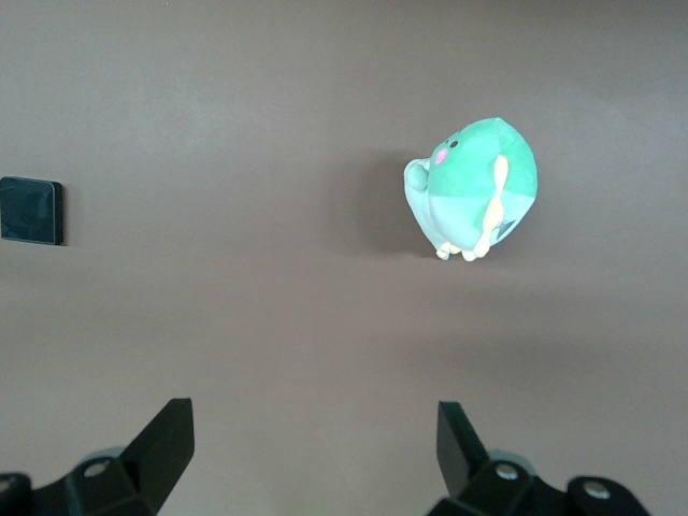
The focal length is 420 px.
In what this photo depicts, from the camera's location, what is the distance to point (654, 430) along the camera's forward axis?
602 mm

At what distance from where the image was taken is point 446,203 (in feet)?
1.326

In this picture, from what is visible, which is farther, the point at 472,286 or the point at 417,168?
the point at 472,286

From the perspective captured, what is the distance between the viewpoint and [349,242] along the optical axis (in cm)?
56.3

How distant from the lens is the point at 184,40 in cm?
52.2

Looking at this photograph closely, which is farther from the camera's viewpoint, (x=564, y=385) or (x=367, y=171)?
(x=564, y=385)

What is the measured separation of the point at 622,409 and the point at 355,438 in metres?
0.391

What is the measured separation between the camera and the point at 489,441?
60.8 cm

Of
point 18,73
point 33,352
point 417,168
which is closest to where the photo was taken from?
point 417,168

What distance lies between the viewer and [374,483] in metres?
0.624

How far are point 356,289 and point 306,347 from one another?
4.31 inches

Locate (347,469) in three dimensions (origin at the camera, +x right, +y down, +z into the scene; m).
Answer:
(0.001, 0.314, 0.620)

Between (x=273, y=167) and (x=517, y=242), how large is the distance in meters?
0.342

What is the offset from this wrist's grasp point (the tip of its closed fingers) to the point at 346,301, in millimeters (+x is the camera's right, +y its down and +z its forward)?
(11, -2, 413)

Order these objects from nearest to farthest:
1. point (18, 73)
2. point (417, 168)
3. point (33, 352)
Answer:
point (417, 168)
point (18, 73)
point (33, 352)

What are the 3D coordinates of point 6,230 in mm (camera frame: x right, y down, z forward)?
(-454, -39, 551)

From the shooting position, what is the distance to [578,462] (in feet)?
2.007

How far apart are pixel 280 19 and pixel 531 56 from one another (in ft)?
1.048

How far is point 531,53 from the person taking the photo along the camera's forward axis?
20.44 inches

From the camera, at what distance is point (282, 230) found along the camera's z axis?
0.561 m

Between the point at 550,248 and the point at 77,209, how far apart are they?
644mm

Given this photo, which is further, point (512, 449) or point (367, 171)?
point (512, 449)

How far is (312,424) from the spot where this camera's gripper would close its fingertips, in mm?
482

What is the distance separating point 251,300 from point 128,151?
25.6 cm

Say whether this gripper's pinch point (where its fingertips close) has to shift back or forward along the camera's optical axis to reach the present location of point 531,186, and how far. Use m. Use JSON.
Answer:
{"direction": "forward", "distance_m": 0.222}

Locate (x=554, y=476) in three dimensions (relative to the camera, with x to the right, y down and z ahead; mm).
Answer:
(310, 325, 616)

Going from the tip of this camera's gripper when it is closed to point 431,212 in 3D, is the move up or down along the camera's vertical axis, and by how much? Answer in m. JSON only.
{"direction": "up", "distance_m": 0.109}
